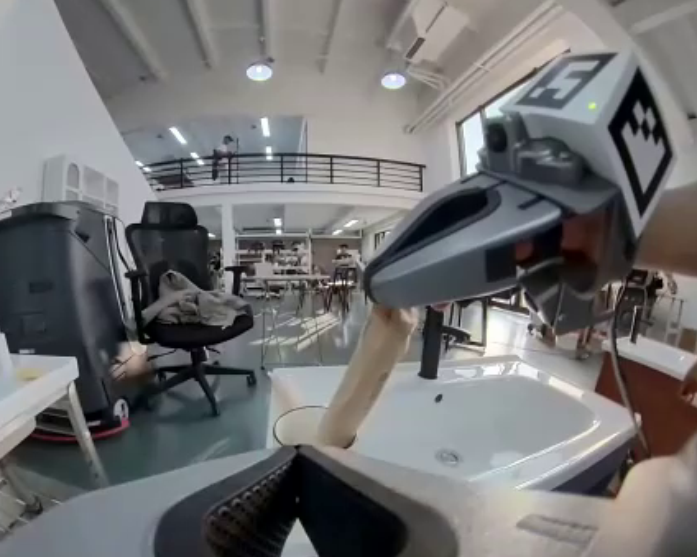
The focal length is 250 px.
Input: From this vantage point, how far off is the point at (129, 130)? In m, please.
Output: 4.55 m
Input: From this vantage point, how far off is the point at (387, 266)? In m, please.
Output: 0.14 m
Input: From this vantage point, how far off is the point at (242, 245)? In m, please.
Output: 6.11 m
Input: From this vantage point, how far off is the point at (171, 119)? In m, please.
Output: 4.89 m
